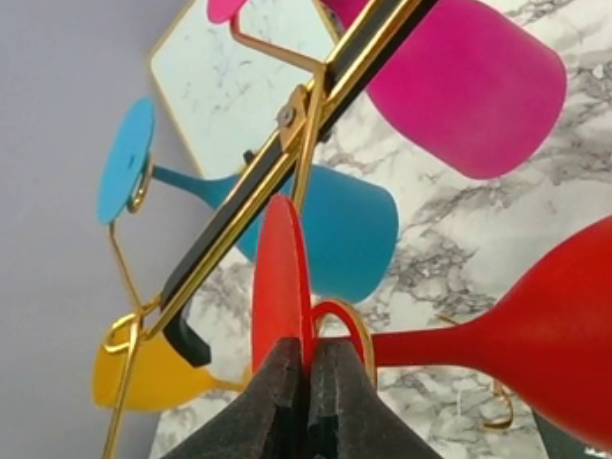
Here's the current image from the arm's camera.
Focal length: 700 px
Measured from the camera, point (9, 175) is 88.4 centimetres away.
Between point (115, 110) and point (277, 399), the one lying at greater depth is point (115, 110).
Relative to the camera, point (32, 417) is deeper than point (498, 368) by 72.3 centimetres.
